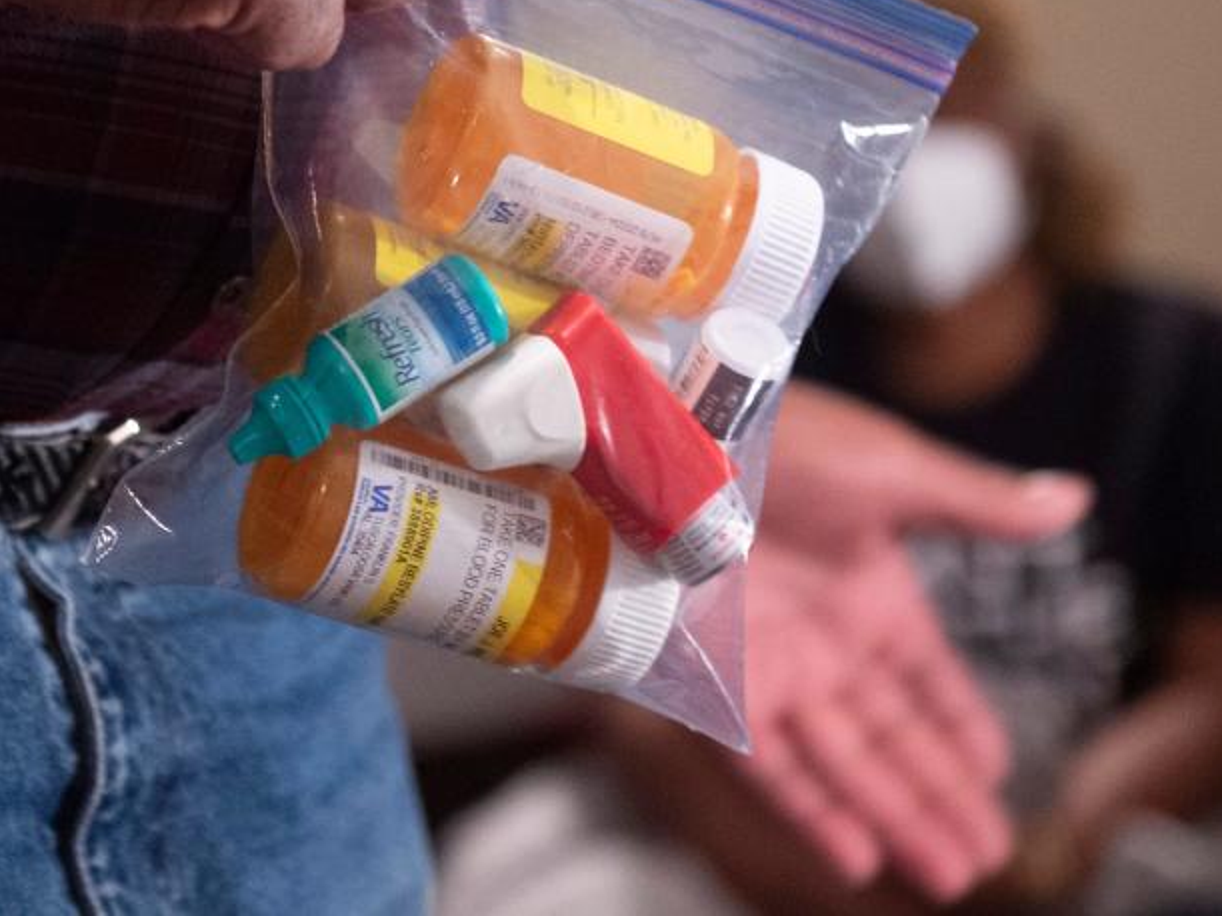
In this image, the depth of the teal cap bottle at pixel x=379, y=361 is roughly 25.9 in.
Comparing how far the orange pill bottle at pixel x=457, y=559 and the shirt sleeve at pixel x=1221, y=487 are from the camera, the nearer is the orange pill bottle.
The distance from the camera to the white face mask at pixel x=945, y=223 is 73.7 in.
